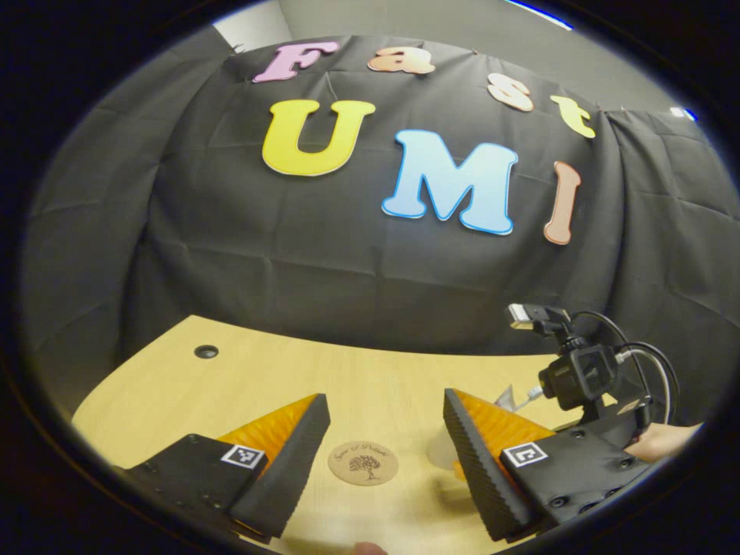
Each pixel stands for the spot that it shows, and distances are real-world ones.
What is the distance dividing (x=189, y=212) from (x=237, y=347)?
0.61 metres

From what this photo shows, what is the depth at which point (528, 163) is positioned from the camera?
0.65 m

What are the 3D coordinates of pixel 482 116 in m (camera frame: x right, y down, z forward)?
(0.380, -0.652, 0.624)

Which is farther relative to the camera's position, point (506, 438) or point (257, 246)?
point (257, 246)

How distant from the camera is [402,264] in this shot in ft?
2.42

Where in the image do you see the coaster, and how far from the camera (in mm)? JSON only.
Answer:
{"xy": [364, 463], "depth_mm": 259}

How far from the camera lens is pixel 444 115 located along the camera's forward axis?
2.073 ft

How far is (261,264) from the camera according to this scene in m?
0.74

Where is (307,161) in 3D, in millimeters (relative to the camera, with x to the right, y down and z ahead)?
(-202, -413, 680)

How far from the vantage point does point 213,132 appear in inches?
25.18

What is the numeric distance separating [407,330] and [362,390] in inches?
13.60

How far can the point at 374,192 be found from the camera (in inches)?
27.43

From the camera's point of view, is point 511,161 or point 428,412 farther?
point 511,161

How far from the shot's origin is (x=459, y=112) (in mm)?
627

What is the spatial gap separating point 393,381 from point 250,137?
96.5 cm

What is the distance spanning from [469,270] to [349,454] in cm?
66.6

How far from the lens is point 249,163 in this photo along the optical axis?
2.212 ft

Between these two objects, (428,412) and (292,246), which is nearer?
(428,412)
